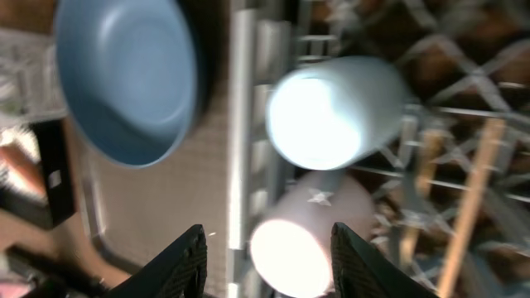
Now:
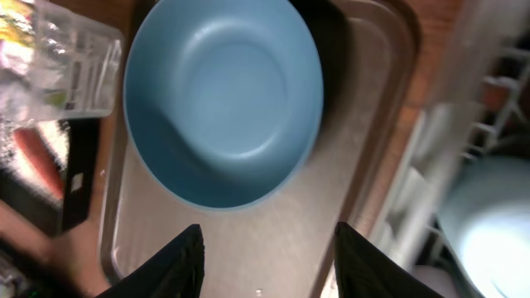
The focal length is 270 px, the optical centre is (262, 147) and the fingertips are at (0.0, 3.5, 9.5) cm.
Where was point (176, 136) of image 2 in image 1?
[117, 117]
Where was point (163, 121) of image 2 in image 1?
[102, 106]
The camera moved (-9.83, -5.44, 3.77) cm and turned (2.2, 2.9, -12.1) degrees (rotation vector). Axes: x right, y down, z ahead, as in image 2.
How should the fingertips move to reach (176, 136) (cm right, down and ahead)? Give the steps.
Same point in image 1: (117, 117)
Lens distortion: small
Without the rotation = (117, 117) rotated by (-2.2, -2.9, 12.1) degrees = (109, 95)
Disparity in x = 109 - 176 = -67 px
Pixels from centre = 109 - 262 = -153 px
Depth = (focal length · move right - pixels from centre · move ahead) / disparity = (270 · (-9.83) - (-153) · 3.77) / (-67) = (-2654.1 - (-576.81)) / (-67) = -2077.29 / (-67) = 31.0 cm
Right of the camera = (x - centre x) · depth / focal length = (176 - 262) · 31.0 / 270 = -9.9 cm
Down from the camera = (y - centre y) · depth / focal length = (136 - 147) · 31.0 / 270 = -1.3 cm
Offset = (right, down, depth) - fingertips = (-9.9, -1.3, 31.0) - (0.0, 3.5, 9.5) = (-9.9, -4.8, 21.5) cm
Between the fingers? no
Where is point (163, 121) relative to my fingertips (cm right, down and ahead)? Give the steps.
Same point in image 1: (102, 106)
Lens distortion: small
Without the rotation = (102, 106) rotated by (-2.2, -2.9, 12.1) degrees = (96, 81)
Disparity in x = 96 - 163 = -67 px
Pixels from centre = 96 - 262 = -166 px
Depth = (focal length · move right - pixels from centre · move ahead) / disparity = (270 · (-9.83) - (-166) · 3.77) / (-67) = (-2654.1 - (-625.82)) / (-67) = -2028.28 / (-67) = 30.3 cm
Right of the camera = (x - centre x) · depth / focal length = (163 - 262) · 30.3 / 270 = -11.1 cm
Down from the camera = (y - centre y) · depth / focal length = (121 - 147) · 30.3 / 270 = -2.9 cm
Offset = (right, down, depth) - fingertips = (-11.1, -2.9, 30.3) - (0.0, 3.5, 9.5) = (-11.1, -6.4, 20.8) cm
Between the fingers? no
